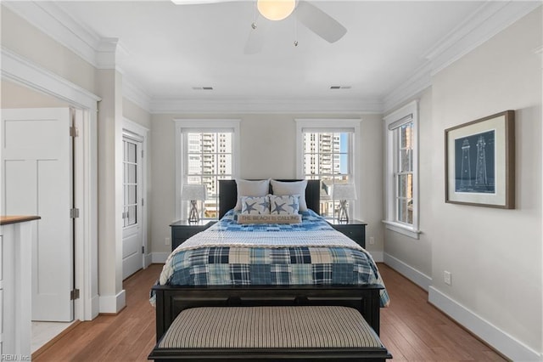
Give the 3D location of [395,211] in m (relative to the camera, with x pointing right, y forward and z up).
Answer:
(1.90, 4.68, -0.46)

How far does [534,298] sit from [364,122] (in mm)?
3413

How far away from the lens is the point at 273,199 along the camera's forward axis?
414 cm

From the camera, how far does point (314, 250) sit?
89.5 inches

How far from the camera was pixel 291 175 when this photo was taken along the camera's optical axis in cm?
492

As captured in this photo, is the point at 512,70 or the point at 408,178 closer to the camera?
the point at 512,70

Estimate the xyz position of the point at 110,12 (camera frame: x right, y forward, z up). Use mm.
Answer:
(-1281, 2443, 1342)

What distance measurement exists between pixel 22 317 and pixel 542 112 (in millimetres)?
3511

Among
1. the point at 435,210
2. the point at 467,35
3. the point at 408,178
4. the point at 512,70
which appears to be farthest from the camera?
the point at 408,178

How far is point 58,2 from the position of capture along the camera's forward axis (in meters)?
2.33

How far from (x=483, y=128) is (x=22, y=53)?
352 cm

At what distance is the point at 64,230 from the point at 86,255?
0.31m

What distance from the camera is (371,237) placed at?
495 cm

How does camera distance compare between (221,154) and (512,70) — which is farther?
(221,154)

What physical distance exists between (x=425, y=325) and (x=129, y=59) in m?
4.00

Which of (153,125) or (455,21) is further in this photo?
(153,125)

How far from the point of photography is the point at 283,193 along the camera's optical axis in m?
4.41

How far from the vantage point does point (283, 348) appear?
1627 mm

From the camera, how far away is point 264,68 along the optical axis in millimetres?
3578

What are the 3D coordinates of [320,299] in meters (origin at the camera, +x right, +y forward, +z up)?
(0.35, 2.17, -0.84)

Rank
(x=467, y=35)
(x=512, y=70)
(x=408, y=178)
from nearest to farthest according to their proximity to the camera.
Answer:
(x=512, y=70) < (x=467, y=35) < (x=408, y=178)

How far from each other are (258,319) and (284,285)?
1.30ft

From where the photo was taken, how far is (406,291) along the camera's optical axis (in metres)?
3.66
